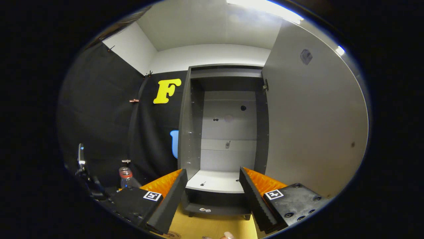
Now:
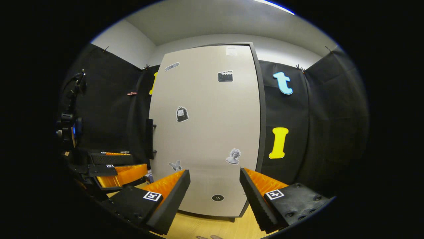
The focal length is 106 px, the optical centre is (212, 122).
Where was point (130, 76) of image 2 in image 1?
[132, 81]
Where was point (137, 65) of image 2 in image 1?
[139, 71]
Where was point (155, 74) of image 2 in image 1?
[159, 82]
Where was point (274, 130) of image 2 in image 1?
hidden
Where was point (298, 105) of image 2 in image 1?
hidden
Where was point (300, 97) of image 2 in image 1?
hidden
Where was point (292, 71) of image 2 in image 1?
hidden
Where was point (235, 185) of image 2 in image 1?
hidden
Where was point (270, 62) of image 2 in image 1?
hidden
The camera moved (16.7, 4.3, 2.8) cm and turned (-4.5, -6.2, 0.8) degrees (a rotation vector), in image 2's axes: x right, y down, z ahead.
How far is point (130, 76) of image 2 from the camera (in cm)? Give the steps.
In image 1: (132, 81)
Lens distortion: too large to triangulate
Depth by eye ≈ 81.1 cm
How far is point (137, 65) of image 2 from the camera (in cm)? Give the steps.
In image 1: (139, 71)
Lens distortion: too large to triangulate
Depth by eye ≈ 90.4 cm
